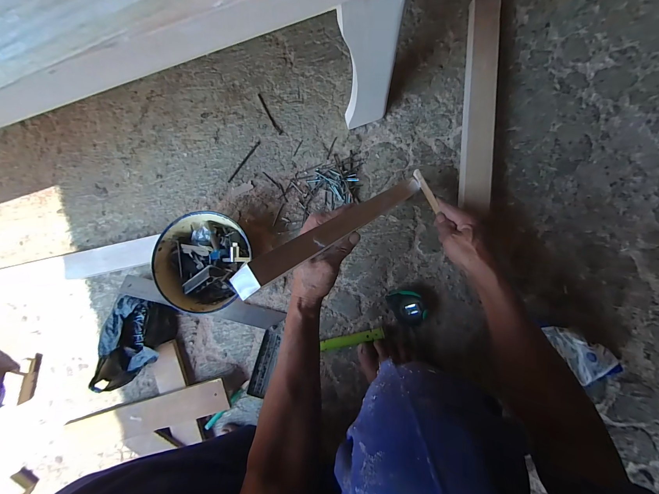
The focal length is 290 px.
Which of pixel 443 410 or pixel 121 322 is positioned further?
pixel 121 322

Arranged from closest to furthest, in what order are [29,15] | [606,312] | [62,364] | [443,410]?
[443,410] → [29,15] → [606,312] → [62,364]

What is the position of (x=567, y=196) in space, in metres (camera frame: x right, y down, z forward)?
(0.464, -0.098, 0.558)

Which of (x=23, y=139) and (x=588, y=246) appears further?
(x=23, y=139)

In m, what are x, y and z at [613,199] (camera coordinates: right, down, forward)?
(0.546, -0.092, 0.551)

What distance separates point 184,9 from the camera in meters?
0.266

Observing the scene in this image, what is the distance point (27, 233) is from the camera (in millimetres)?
640

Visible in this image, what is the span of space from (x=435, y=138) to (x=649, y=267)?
464 mm

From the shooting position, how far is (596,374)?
49.1cm

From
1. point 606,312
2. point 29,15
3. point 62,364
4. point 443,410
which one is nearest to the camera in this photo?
point 443,410

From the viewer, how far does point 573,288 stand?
54.2 cm

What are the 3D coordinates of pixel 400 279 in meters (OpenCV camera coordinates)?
(0.141, 0.065, 0.570)

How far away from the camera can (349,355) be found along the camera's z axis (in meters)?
0.575

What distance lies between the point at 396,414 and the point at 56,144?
2.857 ft

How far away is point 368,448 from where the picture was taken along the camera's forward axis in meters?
0.189

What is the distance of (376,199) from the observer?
1.453 ft

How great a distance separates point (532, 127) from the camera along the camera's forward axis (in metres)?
0.563

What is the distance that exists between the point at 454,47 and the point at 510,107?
0.544 feet

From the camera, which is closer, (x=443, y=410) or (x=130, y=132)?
(x=443, y=410)

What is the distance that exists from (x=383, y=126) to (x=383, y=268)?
0.957ft

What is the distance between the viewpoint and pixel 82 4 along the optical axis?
0.821ft

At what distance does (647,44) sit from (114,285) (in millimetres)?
1173

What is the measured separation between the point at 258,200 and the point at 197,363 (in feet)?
1.187
